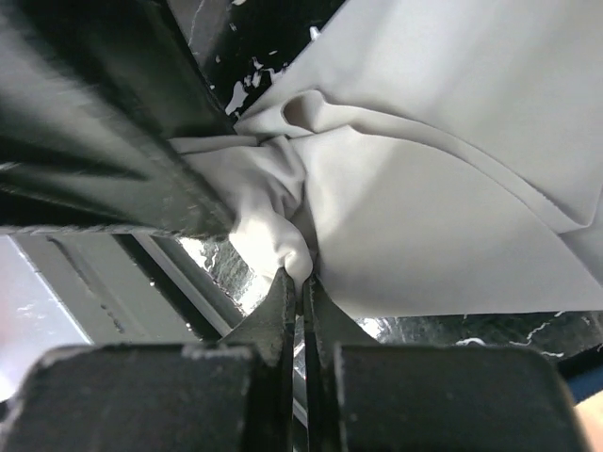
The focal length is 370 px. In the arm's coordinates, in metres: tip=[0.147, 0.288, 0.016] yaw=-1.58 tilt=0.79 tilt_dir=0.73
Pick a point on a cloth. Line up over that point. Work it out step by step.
Cloth: pixel (421, 155)
Spot straight below the gripper: (306, 274)
Gap right in the picture ≈ 0.044 m
Gap up in the picture ≈ 0.051 m
Picture right, in the arm's axes = (cos(yaw), sin(yaw)) = (cos(-1.58), sin(-1.58)) = (-0.009, -1.000)
Picture up, in the arm's axes = (-sin(yaw), cos(yaw)) = (1.000, -0.009)
Move = gap right * picture right + gap up * picture up = 0.044 * (-0.009, -1.000) + 0.051 * (1.000, -0.009) = (0.051, -0.044) m
Target = tip + move = (0.147, 0.288) + (0.051, -0.044) = (0.198, 0.244) m
Length of the move = sqrt(0.051^2 + (-0.044)^2) = 0.067 m
Lined up before the move (within 0.02 m)? 0.067 >= 0.02, so no
